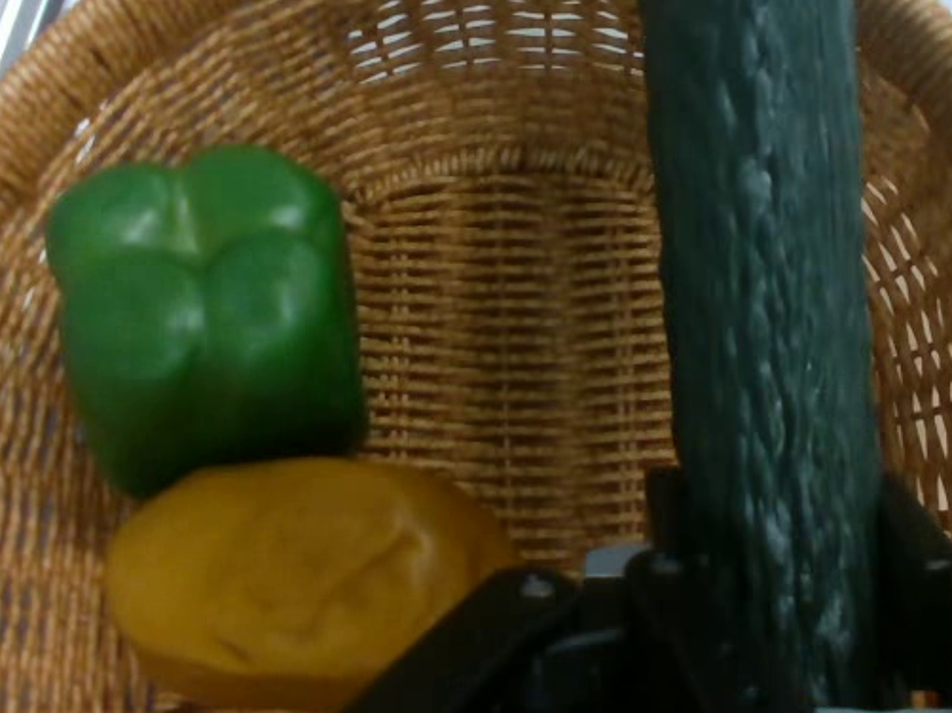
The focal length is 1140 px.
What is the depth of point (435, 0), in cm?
29.6
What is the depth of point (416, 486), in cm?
24.6
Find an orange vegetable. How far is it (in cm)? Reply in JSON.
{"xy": [291, 585], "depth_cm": 23.2}
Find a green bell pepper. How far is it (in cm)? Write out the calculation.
Position in the image: (207, 317)
Endpoints: (179, 168), (236, 462)
Size in pixels = √((236 − 179)² + (462 − 168)²) = 299 px
True size ≈ 6.5 cm
Depth = focal length × true size ÷ size in pixels = 1140 × 6.5 ÷ 299 = 24.8 cm
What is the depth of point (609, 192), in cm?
31.1
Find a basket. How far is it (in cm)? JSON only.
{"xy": [494, 310], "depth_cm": 30.5}
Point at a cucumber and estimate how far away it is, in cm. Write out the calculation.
Position in the image: (757, 251)
Endpoints: (663, 290), (864, 278)
Size in pixels = √((864 − 663)² + (290 − 278)²) = 201 px
True size ≈ 2.8 cm
Depth = focal length × true size ÷ size in pixels = 1140 × 2.8 ÷ 201 = 15.9 cm
